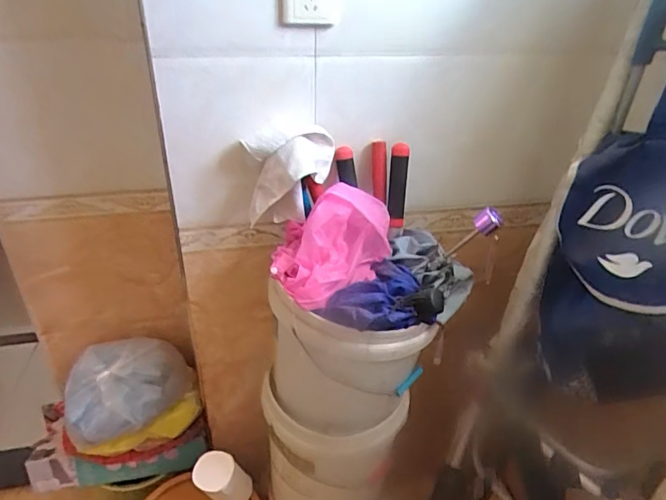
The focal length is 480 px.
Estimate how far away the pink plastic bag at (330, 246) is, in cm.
75.5
